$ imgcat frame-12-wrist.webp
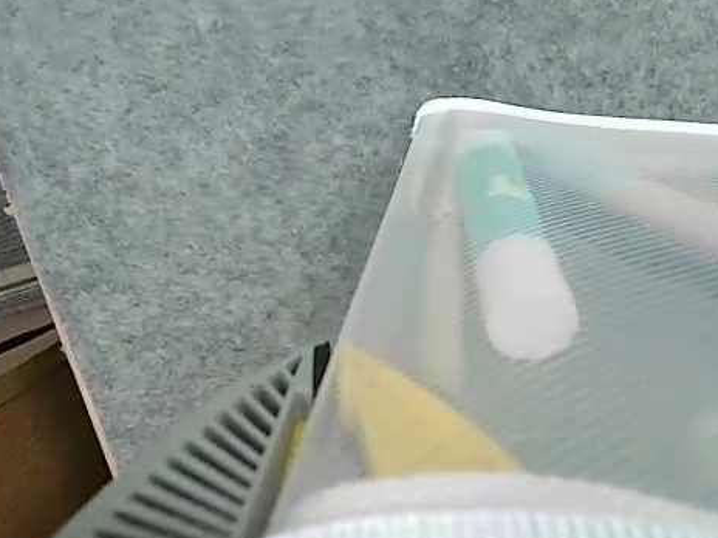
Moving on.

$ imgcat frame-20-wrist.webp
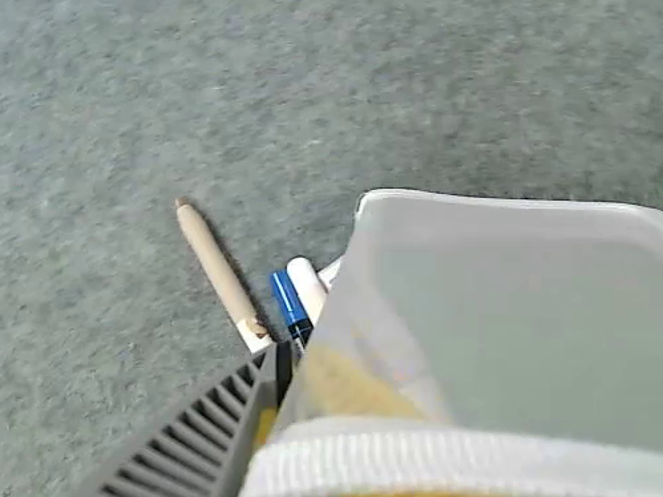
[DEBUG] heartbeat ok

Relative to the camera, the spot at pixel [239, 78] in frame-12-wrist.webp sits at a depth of 24.4 cm.
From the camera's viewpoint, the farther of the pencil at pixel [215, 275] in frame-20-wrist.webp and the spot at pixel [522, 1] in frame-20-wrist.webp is the spot at pixel [522, 1] in frame-20-wrist.webp.
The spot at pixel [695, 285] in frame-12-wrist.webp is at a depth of 18.6 cm.
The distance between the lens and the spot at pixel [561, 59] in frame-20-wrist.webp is 31.2 cm.
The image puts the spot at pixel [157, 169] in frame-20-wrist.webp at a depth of 29.7 cm.
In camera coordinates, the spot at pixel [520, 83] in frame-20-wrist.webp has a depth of 30.8 cm.
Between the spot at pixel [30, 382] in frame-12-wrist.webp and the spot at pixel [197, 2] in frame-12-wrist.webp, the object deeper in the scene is the spot at pixel [30, 382] in frame-12-wrist.webp.
